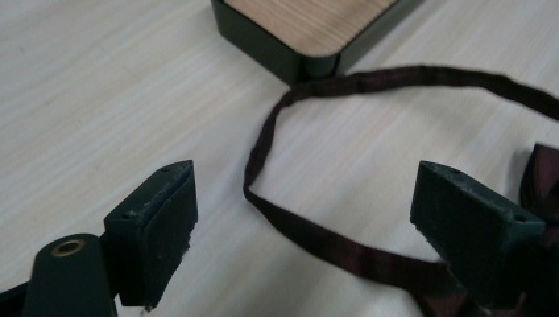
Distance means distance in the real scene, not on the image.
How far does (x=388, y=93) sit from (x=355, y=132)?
3.7 centimetres

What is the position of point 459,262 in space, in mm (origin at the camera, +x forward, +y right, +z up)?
(76, 48, -28)

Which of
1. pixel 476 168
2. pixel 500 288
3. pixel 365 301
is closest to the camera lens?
pixel 500 288

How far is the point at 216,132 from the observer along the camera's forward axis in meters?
0.16

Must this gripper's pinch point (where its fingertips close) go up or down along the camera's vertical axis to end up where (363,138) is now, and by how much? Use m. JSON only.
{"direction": "up", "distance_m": 0.019}

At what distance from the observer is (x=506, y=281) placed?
6.5 centimetres

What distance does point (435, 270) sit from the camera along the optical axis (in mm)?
113

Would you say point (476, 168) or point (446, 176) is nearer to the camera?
point (446, 176)

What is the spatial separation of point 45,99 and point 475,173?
253 millimetres

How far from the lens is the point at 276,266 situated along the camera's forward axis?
0.13 m

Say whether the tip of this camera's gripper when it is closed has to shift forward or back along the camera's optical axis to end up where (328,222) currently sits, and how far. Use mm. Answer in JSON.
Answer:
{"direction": "forward", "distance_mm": 29}

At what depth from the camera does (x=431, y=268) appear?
116mm

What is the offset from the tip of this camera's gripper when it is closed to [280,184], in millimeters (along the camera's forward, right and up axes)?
(37, -9, -6)

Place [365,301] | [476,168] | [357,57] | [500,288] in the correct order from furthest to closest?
[357,57] > [476,168] > [365,301] > [500,288]

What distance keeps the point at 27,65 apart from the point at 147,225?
0.19 metres

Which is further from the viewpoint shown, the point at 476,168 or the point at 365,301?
the point at 476,168

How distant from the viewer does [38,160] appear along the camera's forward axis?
15.5cm

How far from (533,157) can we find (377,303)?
4.51 inches

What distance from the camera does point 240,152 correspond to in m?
0.16

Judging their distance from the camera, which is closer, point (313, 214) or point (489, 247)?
point (489, 247)

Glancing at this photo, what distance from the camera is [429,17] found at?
206 millimetres

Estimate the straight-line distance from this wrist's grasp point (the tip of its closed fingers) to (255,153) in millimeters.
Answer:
47

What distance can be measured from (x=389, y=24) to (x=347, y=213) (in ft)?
0.42

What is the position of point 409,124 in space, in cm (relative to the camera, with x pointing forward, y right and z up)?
(16.7, 7.6, 2.0)

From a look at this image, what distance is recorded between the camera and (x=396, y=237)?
14.0 cm

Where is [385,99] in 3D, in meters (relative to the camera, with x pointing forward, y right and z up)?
(0.174, 0.065, 0.036)

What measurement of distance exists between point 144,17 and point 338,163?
0.561 feet
